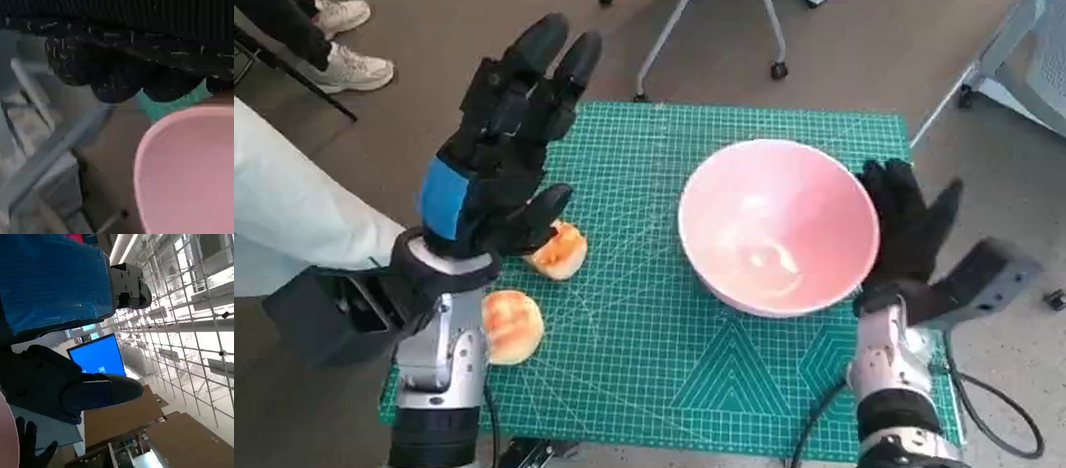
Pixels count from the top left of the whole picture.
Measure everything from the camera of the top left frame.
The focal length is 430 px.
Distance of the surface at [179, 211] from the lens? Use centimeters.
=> From where the picture was taken, the surface at [179, 211] is about 14.7 centimetres away.
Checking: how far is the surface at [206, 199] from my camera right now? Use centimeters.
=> The distance between the lens and the surface at [206, 199] is 14.7 centimetres.
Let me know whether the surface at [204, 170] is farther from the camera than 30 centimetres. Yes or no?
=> no
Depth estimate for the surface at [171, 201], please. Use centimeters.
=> From the look of it, the surface at [171, 201] is 14.4 centimetres from the camera.
